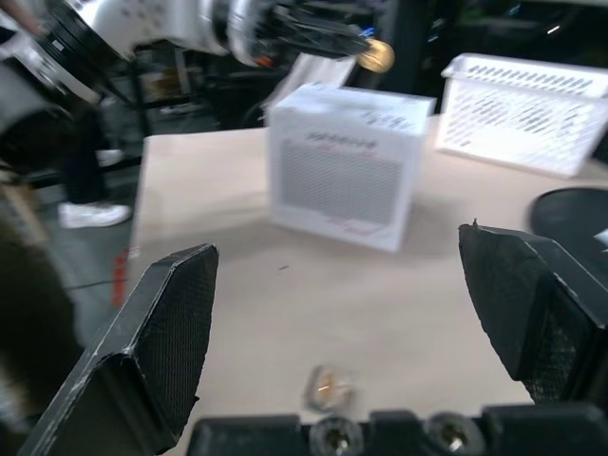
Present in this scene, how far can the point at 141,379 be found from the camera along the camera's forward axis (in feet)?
0.201

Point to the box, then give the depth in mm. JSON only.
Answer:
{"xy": [346, 163], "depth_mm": 385}

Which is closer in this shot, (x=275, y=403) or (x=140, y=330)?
(x=140, y=330)

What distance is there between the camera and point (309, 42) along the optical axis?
0.307 meters

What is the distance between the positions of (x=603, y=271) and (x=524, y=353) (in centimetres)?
42.0

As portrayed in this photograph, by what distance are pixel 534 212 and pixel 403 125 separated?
0.811 feet

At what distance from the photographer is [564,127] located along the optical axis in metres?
0.519

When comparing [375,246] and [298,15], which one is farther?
[375,246]

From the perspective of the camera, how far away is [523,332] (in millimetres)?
72

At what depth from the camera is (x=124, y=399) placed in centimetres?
6.1

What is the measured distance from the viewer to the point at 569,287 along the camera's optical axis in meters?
0.064

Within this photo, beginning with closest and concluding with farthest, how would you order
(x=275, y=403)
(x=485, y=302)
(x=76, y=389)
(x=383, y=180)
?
(x=76, y=389) < (x=485, y=302) < (x=275, y=403) < (x=383, y=180)

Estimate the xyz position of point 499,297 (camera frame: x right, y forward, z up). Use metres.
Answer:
(0.044, 0.082, -0.016)

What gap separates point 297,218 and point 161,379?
375 millimetres

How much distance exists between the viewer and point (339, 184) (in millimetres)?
398

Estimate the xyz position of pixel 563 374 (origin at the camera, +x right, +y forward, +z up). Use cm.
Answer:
(4.6, 6.4, -2.6)

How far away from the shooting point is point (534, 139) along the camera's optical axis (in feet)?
1.796

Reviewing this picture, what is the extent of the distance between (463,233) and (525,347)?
37 mm
